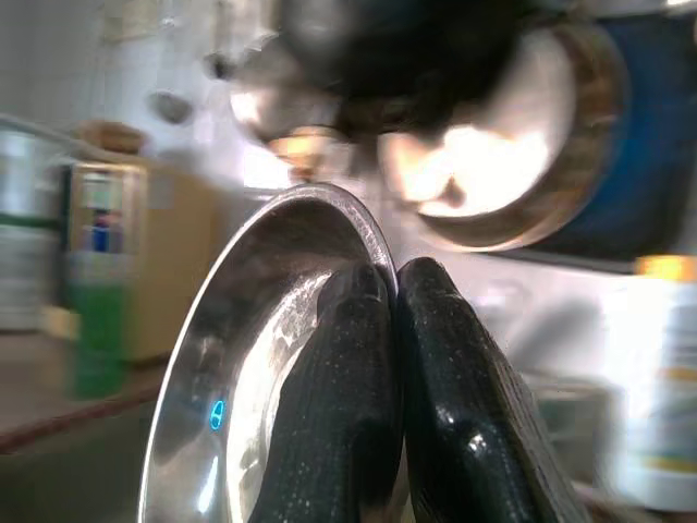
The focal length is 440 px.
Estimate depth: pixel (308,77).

Around 0.465 meters.

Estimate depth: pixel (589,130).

Around 0.409 meters.

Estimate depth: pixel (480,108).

Around 0.451 meters.

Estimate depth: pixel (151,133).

Around 0.809 meters.

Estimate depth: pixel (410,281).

Around 0.088 meters.

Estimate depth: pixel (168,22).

Around 0.774 meters.

